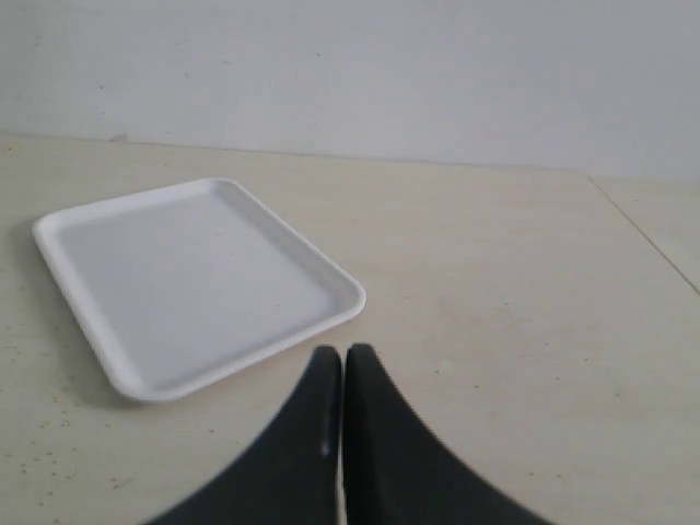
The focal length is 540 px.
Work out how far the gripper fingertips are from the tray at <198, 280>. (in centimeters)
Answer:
The gap is 35.1 centimeters.
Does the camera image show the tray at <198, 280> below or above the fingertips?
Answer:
The tray at <198, 280> appears above the fingertips in the camera image.
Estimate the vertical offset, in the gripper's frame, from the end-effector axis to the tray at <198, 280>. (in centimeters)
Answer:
Shift 11.6 centimeters down.
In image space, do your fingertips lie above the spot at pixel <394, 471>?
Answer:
Yes.
